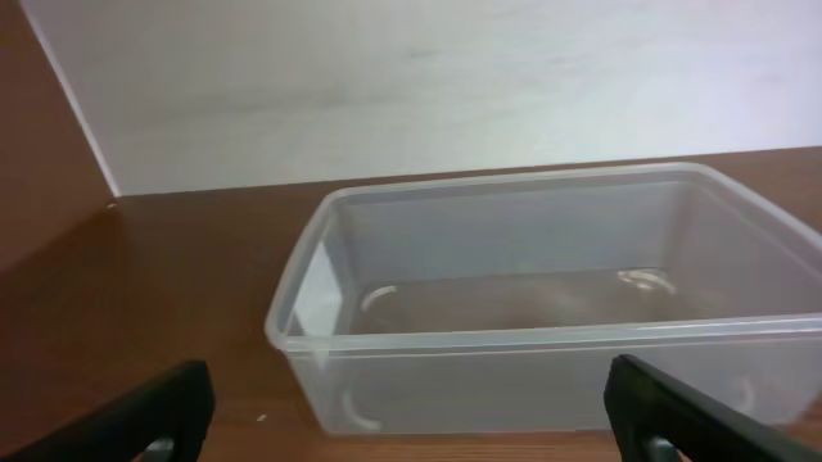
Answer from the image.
Only counting the approach direction, the container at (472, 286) is forward of the fingertip plane by 26 centimeters.
Centering the tool tip on the container calls for a sideways translation of 6 centimeters to the right.
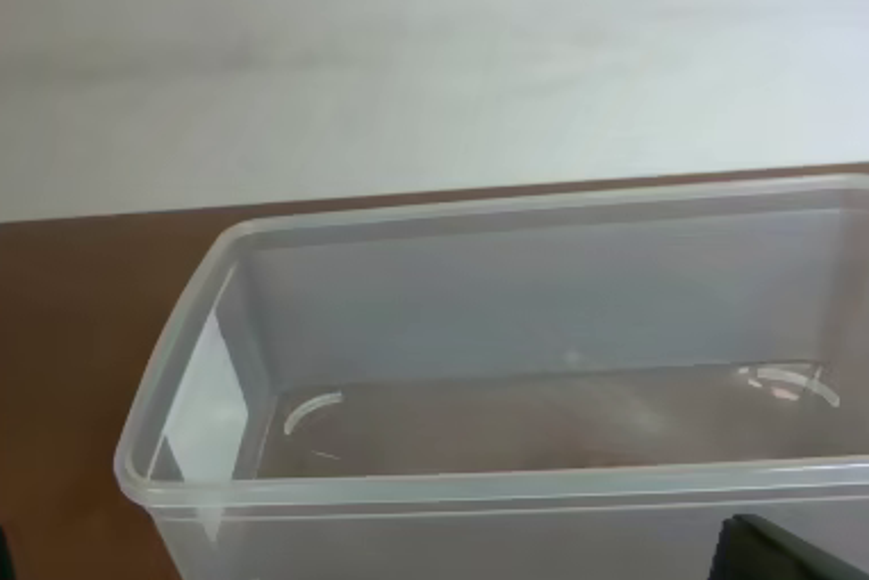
Only counting the approach direction, the container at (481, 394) is forward of the fingertip plane by 26 centimeters.
Centering the tool tip on the container calls for a sideways translation of 6 centimeters to the right.
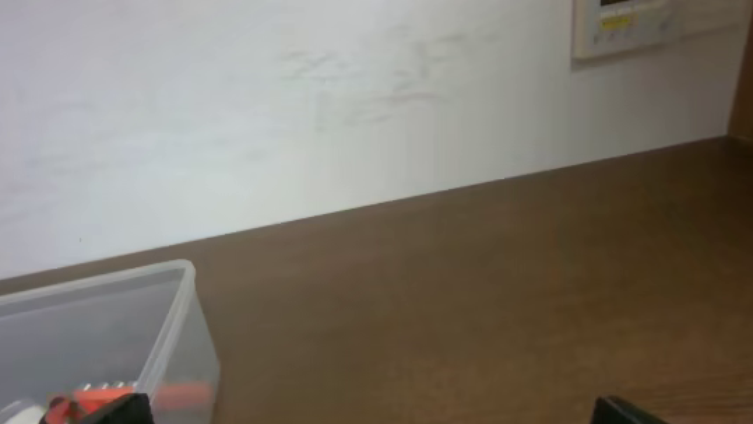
Only counting the approach direction, the container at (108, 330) is forward of the fingertip plane by 22 centimeters.
Centering the tool tip on the container calls for a sideways translation of 20 centimeters to the left.
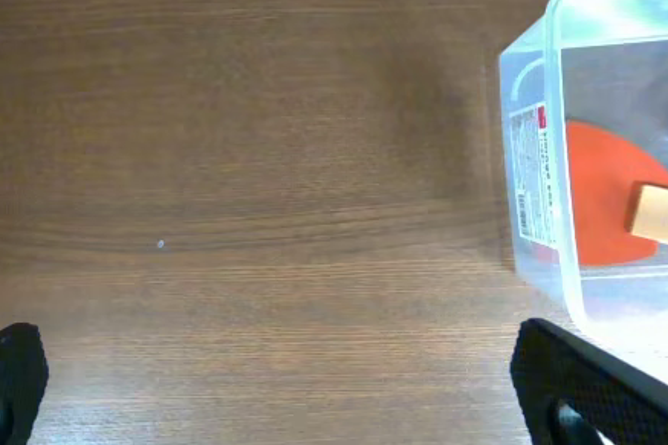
Only counting the approach direction, the container at (619, 63) is forward of the fingertip plane by 27 centimeters.
Centering the tool tip on the container at (619, 63) calls for a sideways translation of 23 centimeters to the right.
